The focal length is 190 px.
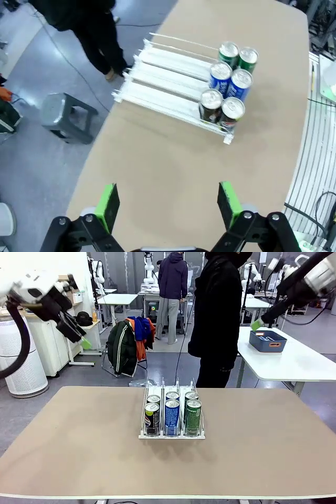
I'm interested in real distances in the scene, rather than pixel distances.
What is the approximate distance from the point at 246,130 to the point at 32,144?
6.669ft

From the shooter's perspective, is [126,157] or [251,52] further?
[126,157]

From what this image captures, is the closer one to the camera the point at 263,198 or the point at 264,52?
the point at 263,198

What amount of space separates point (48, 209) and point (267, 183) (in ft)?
5.888

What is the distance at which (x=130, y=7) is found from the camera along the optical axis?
79.84 inches

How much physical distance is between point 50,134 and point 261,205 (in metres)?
1.883

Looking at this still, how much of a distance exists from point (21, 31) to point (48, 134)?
256.9 cm

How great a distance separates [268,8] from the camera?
647 mm

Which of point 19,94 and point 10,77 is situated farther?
point 10,77

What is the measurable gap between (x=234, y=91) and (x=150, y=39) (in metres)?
1.642

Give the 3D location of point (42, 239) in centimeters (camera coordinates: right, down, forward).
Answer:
(-124.1, 111.0, 130.3)

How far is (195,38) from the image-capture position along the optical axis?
631 millimetres

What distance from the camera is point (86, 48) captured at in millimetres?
1257

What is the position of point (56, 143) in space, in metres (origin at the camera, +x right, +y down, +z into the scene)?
(-1.087, 0.160, 1.597)

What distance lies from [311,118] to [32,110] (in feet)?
8.068

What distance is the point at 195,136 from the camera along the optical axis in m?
0.531

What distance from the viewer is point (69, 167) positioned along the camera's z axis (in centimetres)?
150.6

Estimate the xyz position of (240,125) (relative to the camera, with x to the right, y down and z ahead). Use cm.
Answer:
(20.7, -0.4, 52.1)

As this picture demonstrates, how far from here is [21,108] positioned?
1.826 metres

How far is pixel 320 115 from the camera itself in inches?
24.18

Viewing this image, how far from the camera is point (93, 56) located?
1.335m

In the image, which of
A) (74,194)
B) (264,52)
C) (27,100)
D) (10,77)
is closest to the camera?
(74,194)

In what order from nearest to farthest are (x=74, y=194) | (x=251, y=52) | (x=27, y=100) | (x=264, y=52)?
(x=251, y=52) → (x=74, y=194) → (x=264, y=52) → (x=27, y=100)
